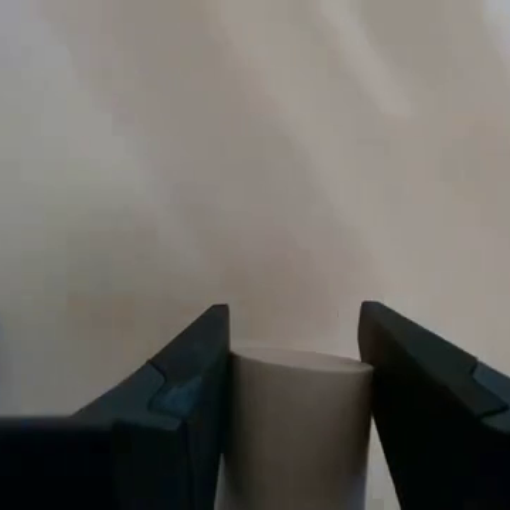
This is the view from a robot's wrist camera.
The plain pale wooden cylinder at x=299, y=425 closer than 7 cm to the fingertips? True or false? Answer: True
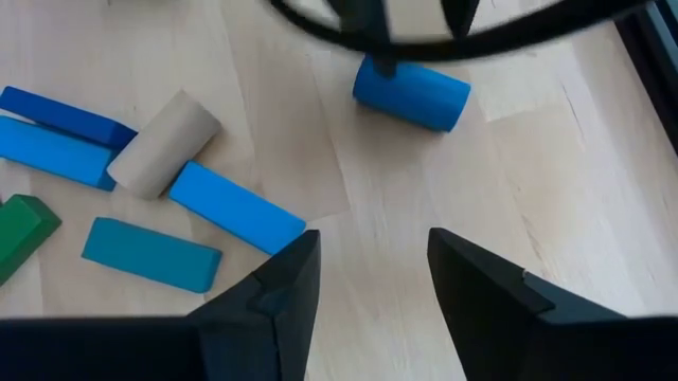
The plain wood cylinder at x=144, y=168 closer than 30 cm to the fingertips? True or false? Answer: True
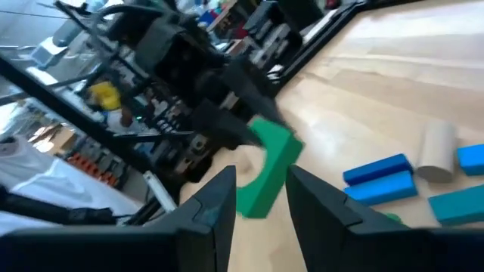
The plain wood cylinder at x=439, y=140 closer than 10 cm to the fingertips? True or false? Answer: False
